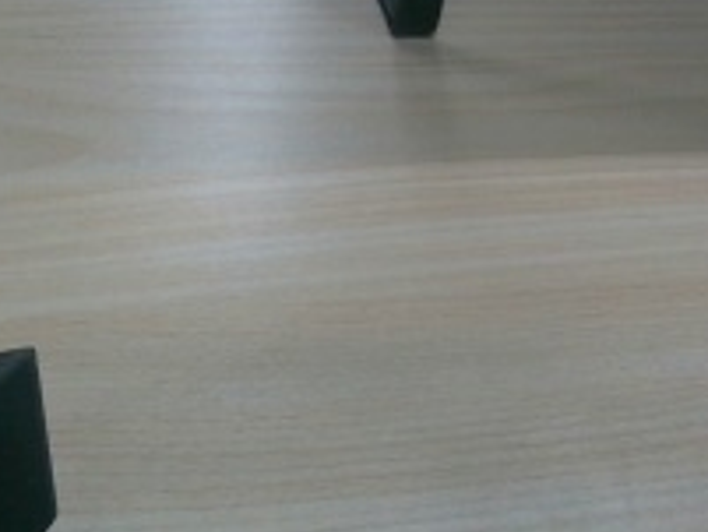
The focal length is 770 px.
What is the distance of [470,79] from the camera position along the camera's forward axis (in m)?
0.244

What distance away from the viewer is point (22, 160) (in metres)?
0.196

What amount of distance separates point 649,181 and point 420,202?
0.067 m

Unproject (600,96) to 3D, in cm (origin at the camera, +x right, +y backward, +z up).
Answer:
(7.8, -24.4, 5.3)

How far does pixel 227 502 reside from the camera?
0.438 ft

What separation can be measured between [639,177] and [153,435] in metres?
0.149

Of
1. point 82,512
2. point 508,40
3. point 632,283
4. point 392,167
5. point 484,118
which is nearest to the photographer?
point 82,512

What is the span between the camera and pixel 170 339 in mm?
159

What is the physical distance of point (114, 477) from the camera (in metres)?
0.135

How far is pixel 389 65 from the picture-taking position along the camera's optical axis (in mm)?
245

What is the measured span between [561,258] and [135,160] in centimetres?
11.2

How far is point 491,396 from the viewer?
15.6 centimetres

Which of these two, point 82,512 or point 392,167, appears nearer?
point 82,512

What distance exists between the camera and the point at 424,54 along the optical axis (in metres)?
0.252

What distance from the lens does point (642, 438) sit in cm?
15.2

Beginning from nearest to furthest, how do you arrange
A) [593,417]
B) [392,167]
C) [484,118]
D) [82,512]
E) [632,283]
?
[82,512] → [593,417] → [632,283] → [392,167] → [484,118]

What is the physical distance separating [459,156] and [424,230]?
34 millimetres

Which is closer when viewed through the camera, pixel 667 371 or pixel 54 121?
pixel 667 371

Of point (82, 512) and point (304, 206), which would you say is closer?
point (82, 512)

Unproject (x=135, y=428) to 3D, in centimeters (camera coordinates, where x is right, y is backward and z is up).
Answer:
(-4.1, -14.3, -3.1)

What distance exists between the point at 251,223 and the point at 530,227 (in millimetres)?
70

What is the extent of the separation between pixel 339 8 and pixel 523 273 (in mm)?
134

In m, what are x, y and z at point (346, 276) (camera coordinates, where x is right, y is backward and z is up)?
(-0.002, -0.177, -0.003)
